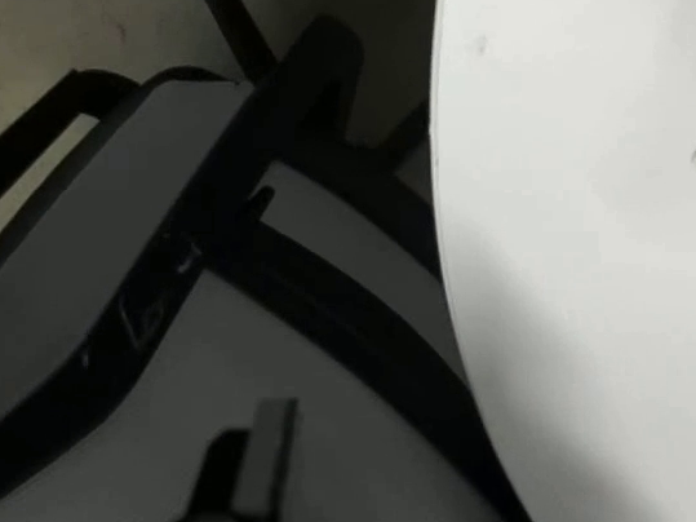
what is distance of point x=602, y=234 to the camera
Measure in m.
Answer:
0.368 metres.
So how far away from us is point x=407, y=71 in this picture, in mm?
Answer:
1248 millimetres.
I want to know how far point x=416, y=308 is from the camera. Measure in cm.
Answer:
77.3 centimetres.
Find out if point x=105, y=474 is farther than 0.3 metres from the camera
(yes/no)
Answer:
Yes.
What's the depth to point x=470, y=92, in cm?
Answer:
34.6 centimetres.
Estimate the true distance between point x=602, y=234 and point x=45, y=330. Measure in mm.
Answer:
296 millimetres.
